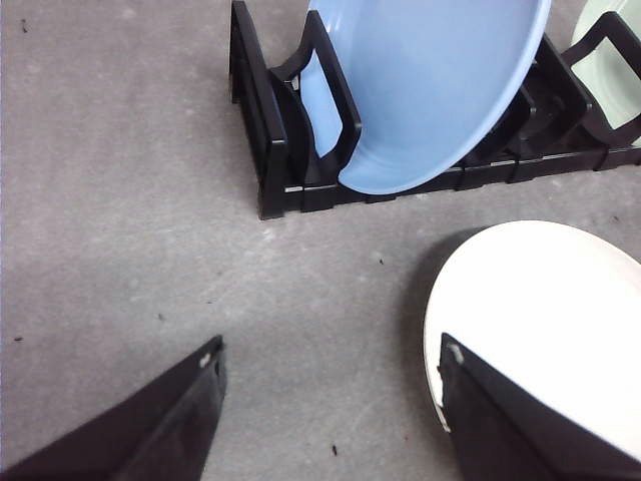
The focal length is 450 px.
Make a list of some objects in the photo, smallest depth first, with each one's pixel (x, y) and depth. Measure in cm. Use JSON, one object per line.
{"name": "blue plate", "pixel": [427, 80], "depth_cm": 28.6}
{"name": "white plate", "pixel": [555, 309], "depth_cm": 32.7}
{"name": "black dish rack", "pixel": [554, 124], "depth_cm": 36.1}
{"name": "white plate", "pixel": [613, 83], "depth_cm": 41.5}

